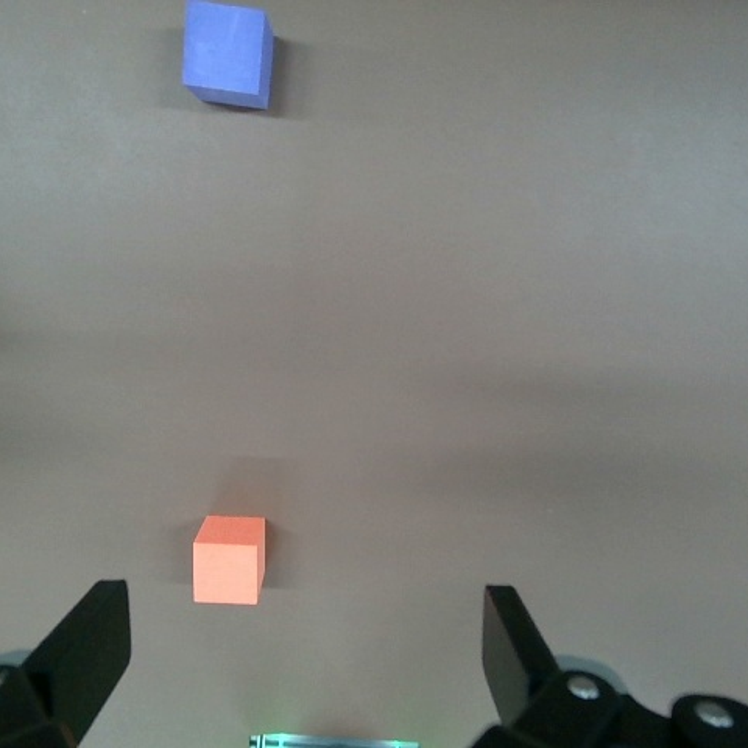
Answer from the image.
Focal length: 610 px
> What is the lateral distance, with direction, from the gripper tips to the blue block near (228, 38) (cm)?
8.0cm to the left.
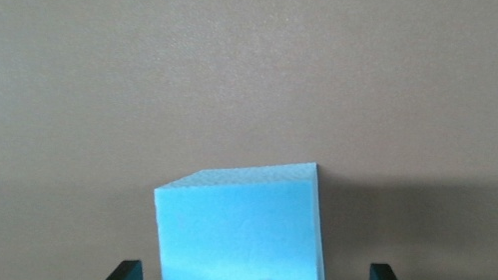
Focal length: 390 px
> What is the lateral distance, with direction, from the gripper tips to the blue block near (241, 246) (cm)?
0.5cm to the left.
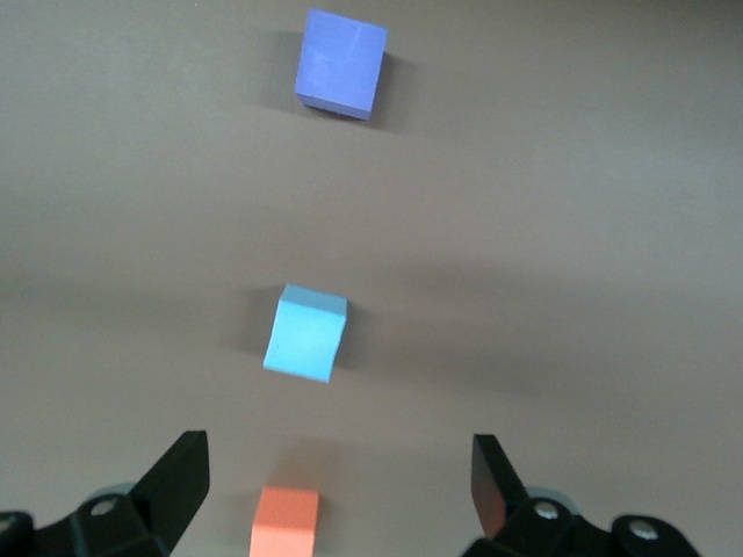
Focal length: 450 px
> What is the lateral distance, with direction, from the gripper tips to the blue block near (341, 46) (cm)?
1.2cm to the left.
